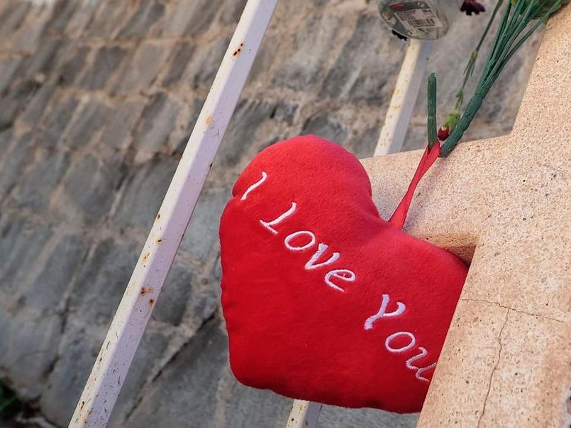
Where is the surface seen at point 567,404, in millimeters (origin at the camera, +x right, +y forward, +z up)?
(214, 538, -145)

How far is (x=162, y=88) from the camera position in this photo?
7.99 ft

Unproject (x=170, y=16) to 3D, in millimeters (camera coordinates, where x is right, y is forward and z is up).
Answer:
(-388, 2584, 684)

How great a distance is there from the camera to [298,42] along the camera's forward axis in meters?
2.05

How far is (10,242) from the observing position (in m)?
2.63

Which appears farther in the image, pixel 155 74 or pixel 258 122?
pixel 155 74

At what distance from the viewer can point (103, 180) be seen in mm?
2424

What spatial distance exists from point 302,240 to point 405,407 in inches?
7.7

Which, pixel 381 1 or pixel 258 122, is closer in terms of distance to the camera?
pixel 381 1

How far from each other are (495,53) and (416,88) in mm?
262

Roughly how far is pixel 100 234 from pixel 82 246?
0.07 metres

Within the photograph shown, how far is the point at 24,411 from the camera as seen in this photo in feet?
7.09

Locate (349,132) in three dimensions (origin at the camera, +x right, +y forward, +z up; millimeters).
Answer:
(157, 1761, 196)

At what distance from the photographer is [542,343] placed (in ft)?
1.90

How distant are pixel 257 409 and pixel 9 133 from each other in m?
1.92

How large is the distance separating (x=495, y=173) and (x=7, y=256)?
2192mm

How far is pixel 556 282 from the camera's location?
0.60m

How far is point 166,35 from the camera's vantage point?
100 inches

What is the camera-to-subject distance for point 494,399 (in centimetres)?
58

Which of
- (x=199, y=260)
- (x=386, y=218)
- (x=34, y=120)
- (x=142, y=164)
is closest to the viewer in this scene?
(x=386, y=218)

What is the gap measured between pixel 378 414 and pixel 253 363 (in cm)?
68

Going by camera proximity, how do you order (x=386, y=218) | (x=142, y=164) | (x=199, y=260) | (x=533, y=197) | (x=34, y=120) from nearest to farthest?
(x=533, y=197) → (x=386, y=218) → (x=199, y=260) → (x=142, y=164) → (x=34, y=120)

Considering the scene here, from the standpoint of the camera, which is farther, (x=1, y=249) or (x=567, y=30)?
(x=1, y=249)
